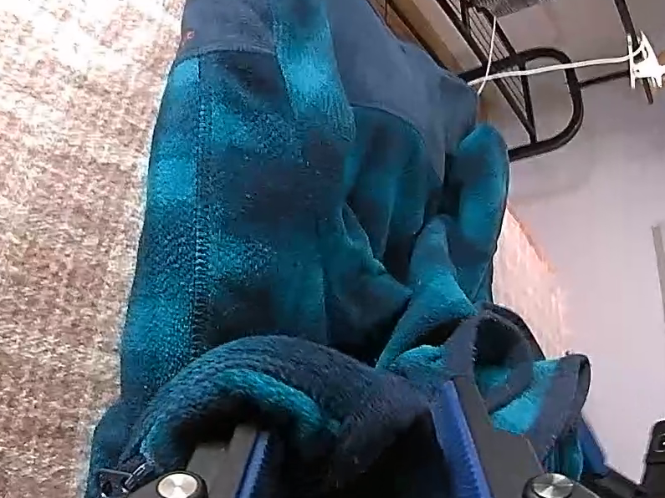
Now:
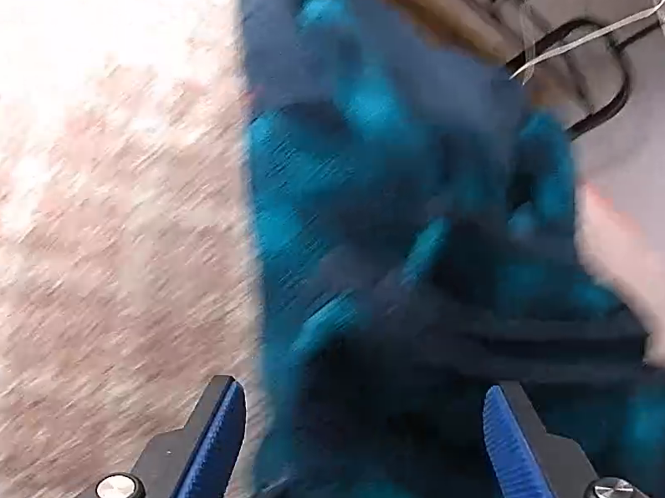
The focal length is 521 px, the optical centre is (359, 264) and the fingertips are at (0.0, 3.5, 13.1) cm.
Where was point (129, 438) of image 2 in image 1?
out of view
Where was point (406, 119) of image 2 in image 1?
[345, 96]
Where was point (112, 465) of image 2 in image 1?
out of view
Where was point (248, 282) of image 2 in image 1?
[140, 229]
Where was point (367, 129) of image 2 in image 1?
[302, 96]
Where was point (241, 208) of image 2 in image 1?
[149, 150]
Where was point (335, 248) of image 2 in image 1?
[236, 215]
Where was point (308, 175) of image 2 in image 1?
[226, 130]
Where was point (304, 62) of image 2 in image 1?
[257, 11]
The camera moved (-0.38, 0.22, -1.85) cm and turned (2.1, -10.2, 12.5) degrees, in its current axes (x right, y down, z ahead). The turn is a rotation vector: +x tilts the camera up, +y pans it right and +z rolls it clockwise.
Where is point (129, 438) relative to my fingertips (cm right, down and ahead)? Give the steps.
In image 1: out of view, so can't triangulate
Estimated depth ≈ 16.6 cm
Right of the camera ≈ -8.2 cm
Down from the camera ≈ 6.2 cm
From the fingertips = (right, down, depth) - fingertips = (-8.2, 6.2, 16.6) - (0.0, 3.5, 13.1) = (-8.2, 2.7, 3.5) cm
Between the fingers? no
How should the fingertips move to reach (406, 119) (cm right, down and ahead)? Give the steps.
In image 1: (345, 96)
Lens distortion: small
With the camera's turn undone = (345, 96) rotated by (-2.1, 10.2, -12.5) degrees = (403, 113)
Shift in y = 113 - 119 = -6 px, too small to triangulate
Estimated depth ≈ 24.1 cm
Right of the camera ≈ 2.2 cm
Down from the camera ≈ -7.0 cm
From the fingertips = (right, down, depth) - fingertips = (2.2, -7.0, 24.1) - (0.0, 3.5, 13.1) = (2.2, -10.5, 11.0) cm
Between the fingers? no
